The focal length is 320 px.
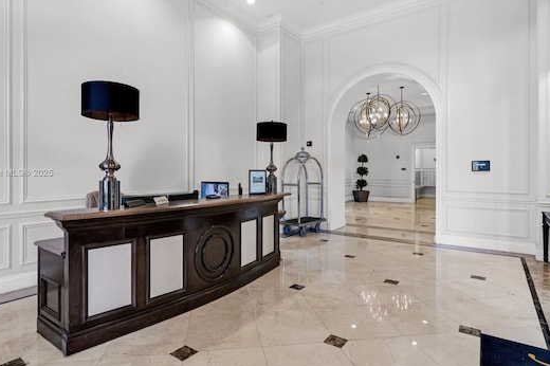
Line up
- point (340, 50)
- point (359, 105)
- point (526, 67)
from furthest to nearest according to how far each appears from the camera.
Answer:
point (359, 105)
point (340, 50)
point (526, 67)

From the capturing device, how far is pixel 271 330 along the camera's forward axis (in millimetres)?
2606

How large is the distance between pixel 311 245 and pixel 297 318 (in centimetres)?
271

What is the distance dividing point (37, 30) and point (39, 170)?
1531 mm

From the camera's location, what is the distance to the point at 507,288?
367 centimetres

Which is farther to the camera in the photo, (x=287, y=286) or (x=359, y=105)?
(x=359, y=105)

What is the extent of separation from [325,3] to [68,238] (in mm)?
5750

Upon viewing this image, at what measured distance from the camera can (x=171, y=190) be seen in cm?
479

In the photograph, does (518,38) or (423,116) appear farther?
(423,116)

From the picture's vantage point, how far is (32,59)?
10.6 feet

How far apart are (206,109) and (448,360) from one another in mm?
4578

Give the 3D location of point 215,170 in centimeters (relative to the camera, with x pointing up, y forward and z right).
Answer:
(22, 555, -106)

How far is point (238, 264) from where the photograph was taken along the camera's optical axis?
3503 millimetres

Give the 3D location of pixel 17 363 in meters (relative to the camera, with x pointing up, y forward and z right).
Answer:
(-1.19, 2.05, -1.71)

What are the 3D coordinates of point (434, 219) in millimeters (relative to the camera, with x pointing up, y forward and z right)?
(-931, 8567, 4081)

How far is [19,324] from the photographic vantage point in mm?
2582

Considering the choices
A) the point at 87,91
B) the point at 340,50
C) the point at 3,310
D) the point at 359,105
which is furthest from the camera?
the point at 359,105

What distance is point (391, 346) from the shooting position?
2418 millimetres

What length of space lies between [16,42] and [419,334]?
465 centimetres

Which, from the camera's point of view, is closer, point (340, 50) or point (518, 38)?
point (518, 38)

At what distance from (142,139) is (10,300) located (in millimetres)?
2322

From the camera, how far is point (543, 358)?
7.53 ft

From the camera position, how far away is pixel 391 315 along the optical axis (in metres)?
2.93
